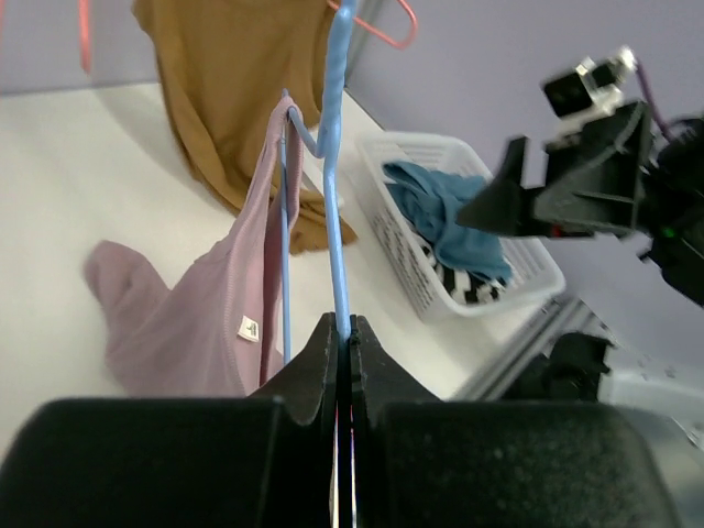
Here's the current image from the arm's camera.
Tell me which of point (13, 359) and point (636, 286) is more distant from the lens.

point (636, 286)

Is the separation between point (195, 210) and the camera under 100 centimeters?

yes

Which is at less depth: point (32, 282) or point (646, 219)?

point (646, 219)

Along the viewing direction, how far away is point (620, 268)?

roughly 78.0 centimeters

